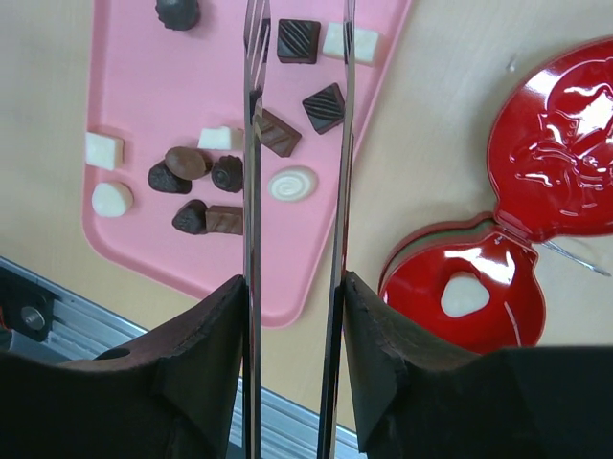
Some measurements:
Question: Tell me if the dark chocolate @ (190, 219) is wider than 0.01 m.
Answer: Yes.

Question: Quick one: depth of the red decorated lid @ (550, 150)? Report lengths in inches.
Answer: Its depth is about 9 in.

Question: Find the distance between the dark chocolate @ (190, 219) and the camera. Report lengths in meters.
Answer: Estimated at 0.30 m.

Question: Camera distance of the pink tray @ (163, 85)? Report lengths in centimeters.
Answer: 29 cm, roughly.

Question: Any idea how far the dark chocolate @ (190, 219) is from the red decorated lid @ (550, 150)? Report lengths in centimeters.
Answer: 25 cm

